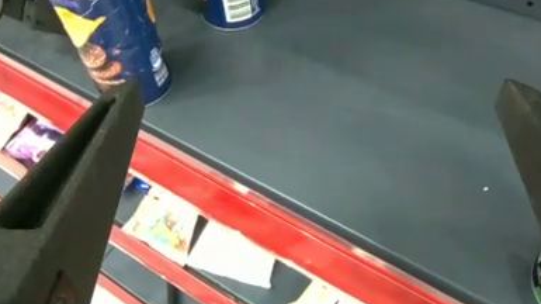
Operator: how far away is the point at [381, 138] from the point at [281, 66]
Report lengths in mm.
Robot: 113
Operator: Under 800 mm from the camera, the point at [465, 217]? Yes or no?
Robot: yes
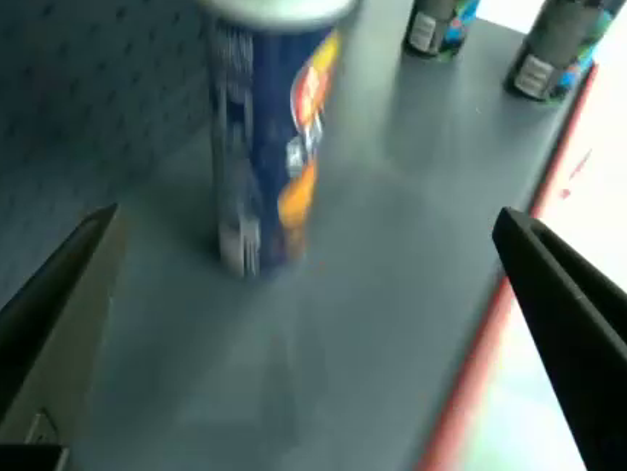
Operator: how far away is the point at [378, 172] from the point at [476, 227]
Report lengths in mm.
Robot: 93
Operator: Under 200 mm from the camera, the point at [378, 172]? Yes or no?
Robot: no
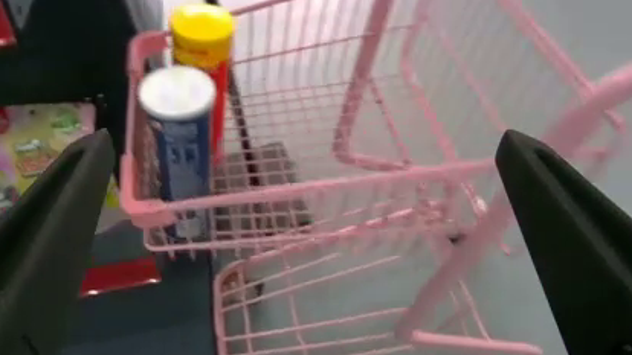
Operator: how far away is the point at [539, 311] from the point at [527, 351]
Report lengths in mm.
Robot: 313
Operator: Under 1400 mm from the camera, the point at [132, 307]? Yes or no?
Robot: yes
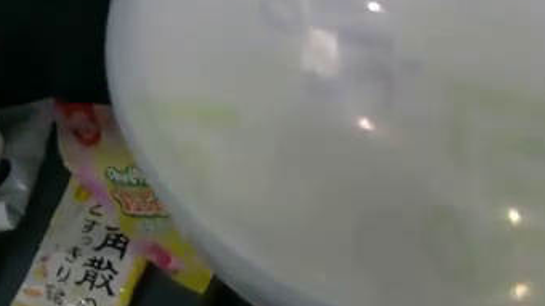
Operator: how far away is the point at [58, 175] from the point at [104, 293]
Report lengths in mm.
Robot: 196
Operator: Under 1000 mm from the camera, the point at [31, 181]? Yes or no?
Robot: yes
